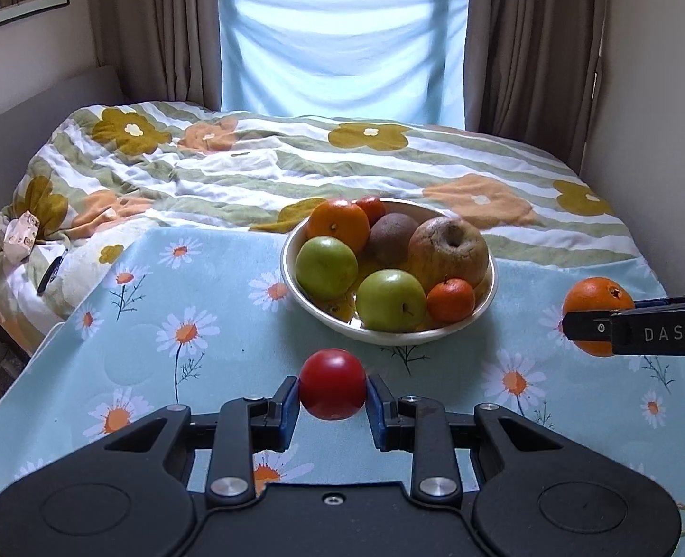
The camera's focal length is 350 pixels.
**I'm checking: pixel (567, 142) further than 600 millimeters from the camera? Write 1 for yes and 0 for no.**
1

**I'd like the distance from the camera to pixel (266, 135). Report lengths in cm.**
Approx. 111.6 centimeters.

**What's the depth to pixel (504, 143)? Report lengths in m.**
Approx. 1.172 meters.

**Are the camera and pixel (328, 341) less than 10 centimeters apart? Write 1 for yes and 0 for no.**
0

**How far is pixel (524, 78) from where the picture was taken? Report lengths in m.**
Approx. 1.142 meters.

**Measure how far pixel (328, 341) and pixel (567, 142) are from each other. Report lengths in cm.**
Approx. 149.8 centimeters.

